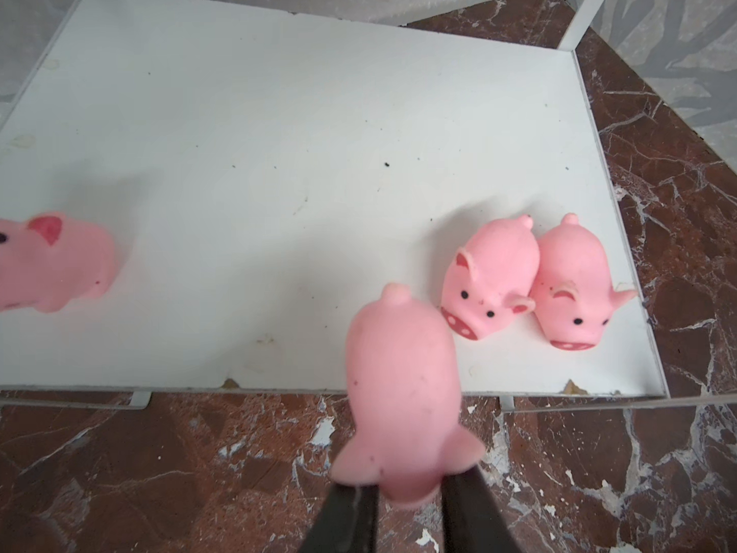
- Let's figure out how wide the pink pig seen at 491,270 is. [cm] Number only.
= 3.2
